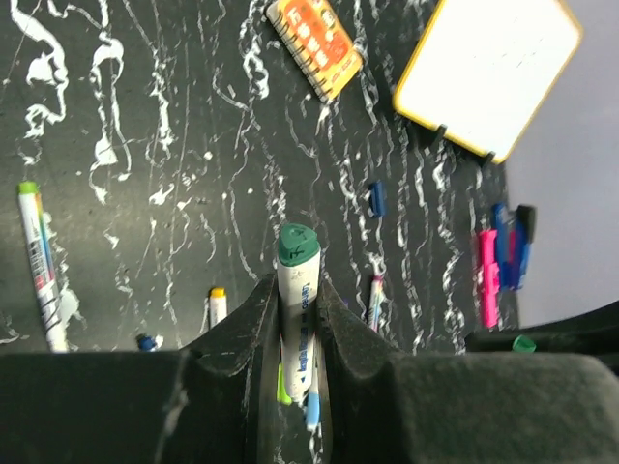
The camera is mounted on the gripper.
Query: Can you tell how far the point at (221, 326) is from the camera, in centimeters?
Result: Roughly 9.0 centimeters from the viewpoint.
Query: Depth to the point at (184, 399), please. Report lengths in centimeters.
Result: It's about 3.7 centimeters away.
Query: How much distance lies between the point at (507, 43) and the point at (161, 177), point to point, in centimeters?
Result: The distance is about 46.2 centimeters.
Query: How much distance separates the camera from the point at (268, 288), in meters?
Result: Around 0.120 meters.
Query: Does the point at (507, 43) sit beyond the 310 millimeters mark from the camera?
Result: Yep
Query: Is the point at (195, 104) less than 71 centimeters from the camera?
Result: Yep
